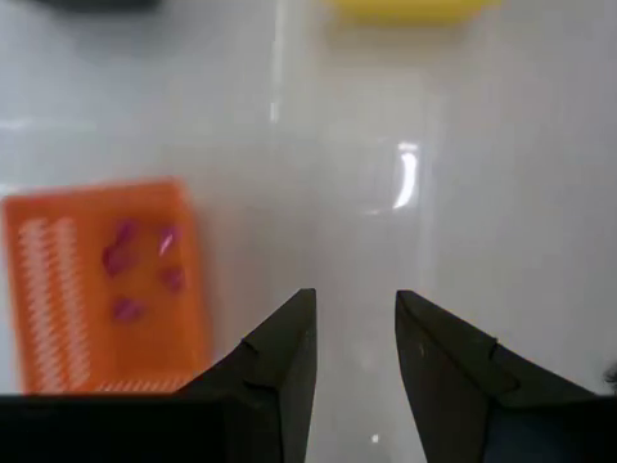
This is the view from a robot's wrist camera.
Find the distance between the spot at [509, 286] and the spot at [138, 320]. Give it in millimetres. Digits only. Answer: 274
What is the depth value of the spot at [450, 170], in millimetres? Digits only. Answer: 298
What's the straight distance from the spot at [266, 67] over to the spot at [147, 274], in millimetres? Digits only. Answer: 173
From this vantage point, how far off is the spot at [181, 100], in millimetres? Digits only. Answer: 305
